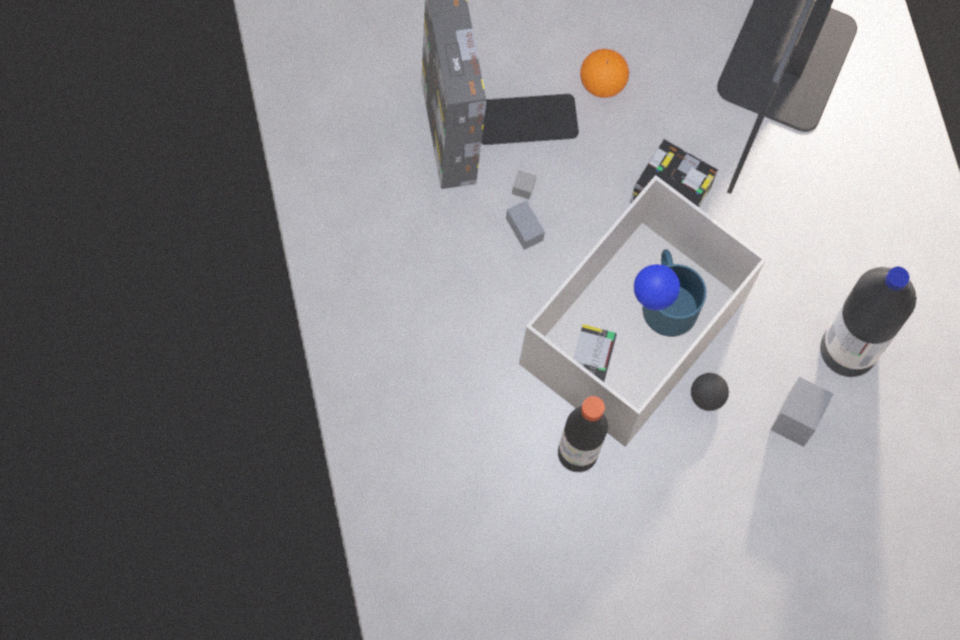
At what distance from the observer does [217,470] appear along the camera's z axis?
362.9cm

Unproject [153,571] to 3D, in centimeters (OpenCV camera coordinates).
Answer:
(-56.7, 43.7, 356.4)

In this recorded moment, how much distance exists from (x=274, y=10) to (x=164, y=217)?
696 mm

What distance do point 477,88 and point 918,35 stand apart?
143.8 centimetres

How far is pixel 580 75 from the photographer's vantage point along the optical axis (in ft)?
10.357

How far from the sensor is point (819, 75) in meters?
3.205

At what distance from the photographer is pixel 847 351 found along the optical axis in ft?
9.724

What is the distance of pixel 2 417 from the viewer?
3.642m

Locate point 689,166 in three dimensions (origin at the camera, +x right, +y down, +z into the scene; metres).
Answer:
(0.314, -0.230, 3.072)

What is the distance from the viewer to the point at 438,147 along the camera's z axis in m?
3.061

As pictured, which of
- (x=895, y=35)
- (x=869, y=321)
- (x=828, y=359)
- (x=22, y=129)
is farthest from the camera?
(x=22, y=129)

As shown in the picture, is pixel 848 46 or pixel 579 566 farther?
pixel 848 46

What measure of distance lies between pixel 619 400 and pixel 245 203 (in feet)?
3.879

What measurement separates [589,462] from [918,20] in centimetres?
148.6

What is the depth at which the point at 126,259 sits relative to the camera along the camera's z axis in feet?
12.309

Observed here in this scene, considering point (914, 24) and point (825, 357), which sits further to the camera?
point (914, 24)

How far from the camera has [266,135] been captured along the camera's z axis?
3.138 m
